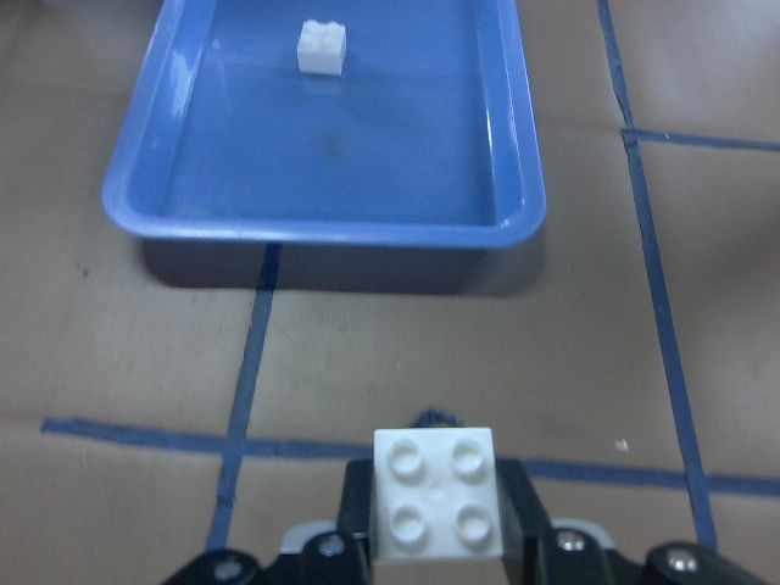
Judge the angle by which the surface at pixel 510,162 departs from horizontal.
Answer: Around 71 deg.
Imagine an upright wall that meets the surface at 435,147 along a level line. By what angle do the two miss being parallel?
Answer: Around 90 deg.
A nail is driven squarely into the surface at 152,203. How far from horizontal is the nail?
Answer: Around 27 deg.
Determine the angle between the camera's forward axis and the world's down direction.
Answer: Around 30 deg.
